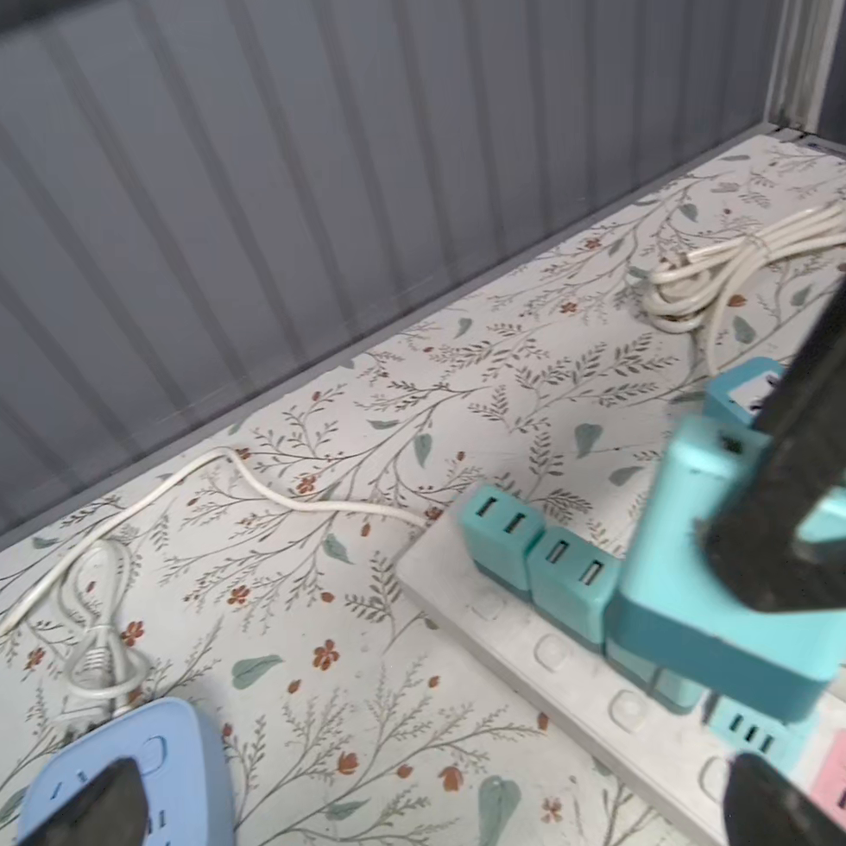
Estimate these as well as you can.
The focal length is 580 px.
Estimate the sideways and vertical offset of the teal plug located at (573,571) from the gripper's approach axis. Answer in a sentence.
The alignment correction needed for the teal plug located at (573,571) in the tool frame is 0.065 m right and 0.070 m down.
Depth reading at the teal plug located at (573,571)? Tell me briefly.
Close to 0.259 m.
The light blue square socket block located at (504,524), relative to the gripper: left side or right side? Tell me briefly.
Right, I think.
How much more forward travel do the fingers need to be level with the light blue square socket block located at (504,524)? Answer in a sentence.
The light blue square socket block located at (504,524) is 0.176 m ahead.
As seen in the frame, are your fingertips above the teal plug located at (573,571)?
No.
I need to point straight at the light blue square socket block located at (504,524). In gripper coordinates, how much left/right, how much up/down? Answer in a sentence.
The alignment correction needed for the light blue square socket block located at (504,524) in the gripper's own frame is 0.037 m right and 0.066 m down.
